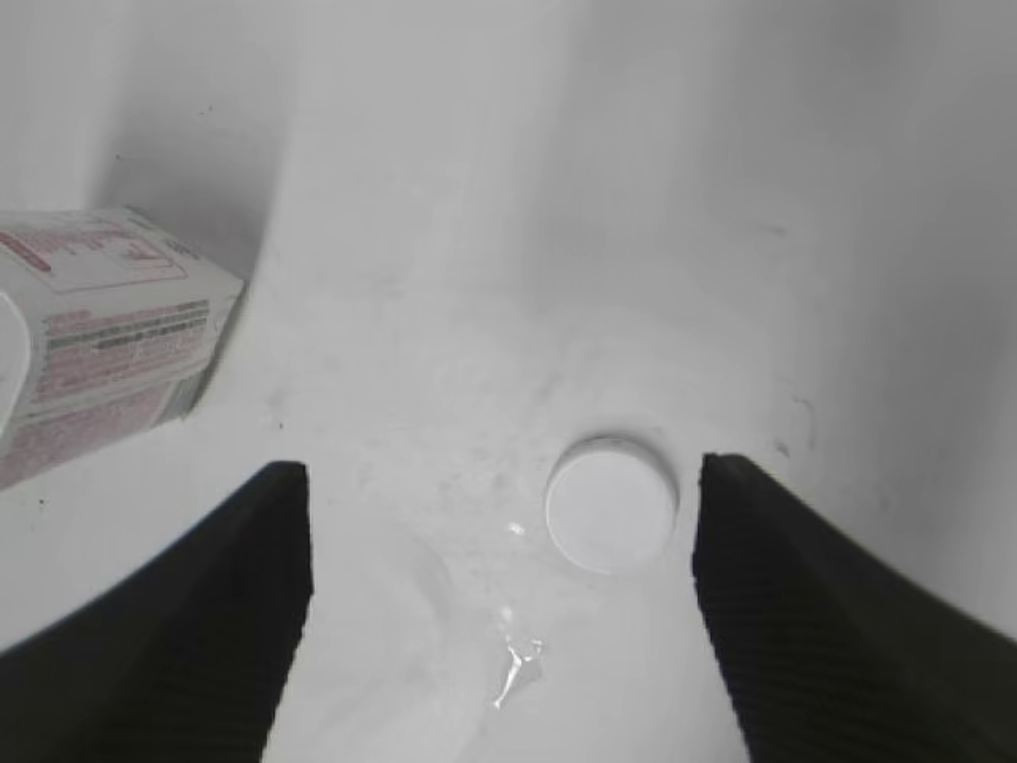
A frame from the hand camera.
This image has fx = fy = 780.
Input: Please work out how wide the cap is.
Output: 4.0 cm
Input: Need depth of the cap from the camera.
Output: 23.5 cm
